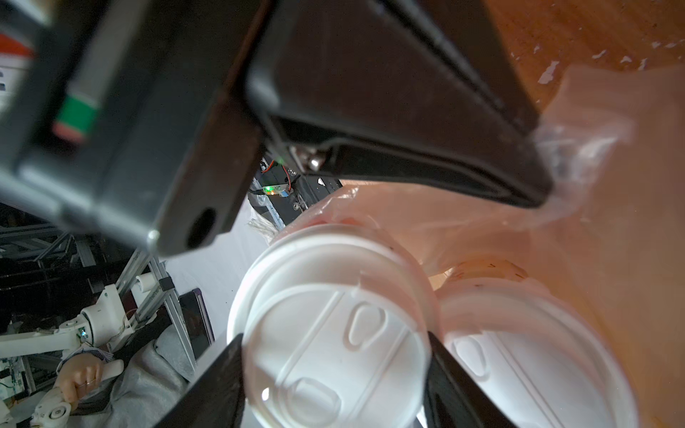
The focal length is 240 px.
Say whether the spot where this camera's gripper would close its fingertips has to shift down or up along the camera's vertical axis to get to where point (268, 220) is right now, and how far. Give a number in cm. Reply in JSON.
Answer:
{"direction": "up", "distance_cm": 3.2}

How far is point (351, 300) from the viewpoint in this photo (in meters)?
0.079

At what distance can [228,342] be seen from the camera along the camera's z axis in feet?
0.298

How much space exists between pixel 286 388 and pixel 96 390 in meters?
0.911

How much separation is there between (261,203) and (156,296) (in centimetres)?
43.4

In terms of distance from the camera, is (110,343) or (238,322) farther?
(110,343)

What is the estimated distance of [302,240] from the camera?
8.7cm

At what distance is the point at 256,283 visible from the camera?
8.7 cm

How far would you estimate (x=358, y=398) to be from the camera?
0.087 m

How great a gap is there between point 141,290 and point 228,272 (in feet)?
1.189

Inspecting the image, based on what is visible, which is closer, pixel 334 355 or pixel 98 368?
pixel 334 355

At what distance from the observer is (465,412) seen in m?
0.062

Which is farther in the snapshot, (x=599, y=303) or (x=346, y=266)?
(x=599, y=303)

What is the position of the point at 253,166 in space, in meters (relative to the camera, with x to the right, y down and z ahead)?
(-0.022, -0.011, 0.065)

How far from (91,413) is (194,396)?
0.941 m

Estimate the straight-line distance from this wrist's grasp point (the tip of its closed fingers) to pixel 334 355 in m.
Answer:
0.012

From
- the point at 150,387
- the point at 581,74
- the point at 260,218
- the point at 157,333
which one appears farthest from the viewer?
the point at 157,333

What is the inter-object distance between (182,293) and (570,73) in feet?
2.435

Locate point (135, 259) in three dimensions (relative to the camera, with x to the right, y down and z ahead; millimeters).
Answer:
(-530, 124, 635)

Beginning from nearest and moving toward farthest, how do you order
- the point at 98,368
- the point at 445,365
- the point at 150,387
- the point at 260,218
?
the point at 445,365 < the point at 260,218 < the point at 98,368 < the point at 150,387

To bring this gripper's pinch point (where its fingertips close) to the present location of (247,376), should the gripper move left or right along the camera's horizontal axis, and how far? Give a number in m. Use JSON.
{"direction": "left", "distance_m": 0.032}

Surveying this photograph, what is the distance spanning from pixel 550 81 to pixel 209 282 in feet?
1.993

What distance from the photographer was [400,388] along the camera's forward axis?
0.086 metres

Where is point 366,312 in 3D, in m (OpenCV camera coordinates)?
(0.011, 0.032, 0.080)

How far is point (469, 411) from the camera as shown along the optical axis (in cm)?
6.0

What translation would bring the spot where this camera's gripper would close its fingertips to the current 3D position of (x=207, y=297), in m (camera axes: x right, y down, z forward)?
(-0.278, 0.129, 0.427)

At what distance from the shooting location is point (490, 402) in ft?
0.204
